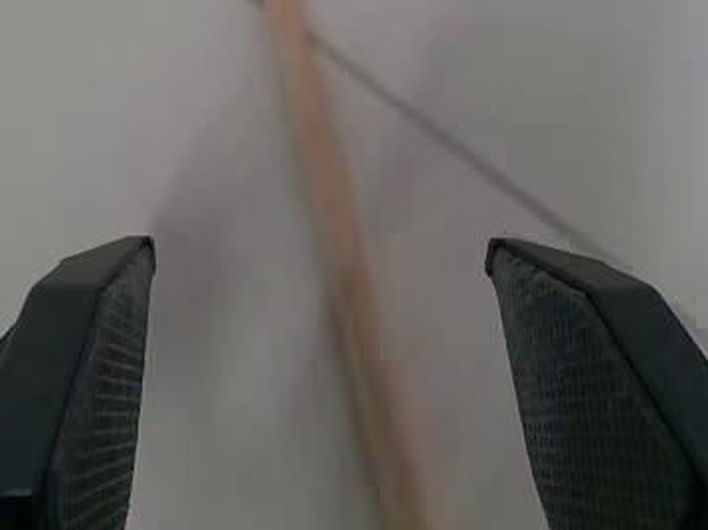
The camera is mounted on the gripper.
Which lies at the greater depth: the loose chopstick located at (x=347, y=291) or pixel (x=687, y=354)? Tell me briefly.
The loose chopstick located at (x=347, y=291) is further away.
How much farther away does pixel (x=313, y=125) sit than pixel (x=691, y=418)? No need to be exact. Tell me briefly.
Looks like 0.07 m.
Camera-to-pixel (x=260, y=443) range? No need to be exact. Tell me briefly.
It's about 0.12 m away.
Depth order question: does pixel (x=56, y=453) come after pixel (x=267, y=467) going away from the camera? Reply YES or NO.
NO
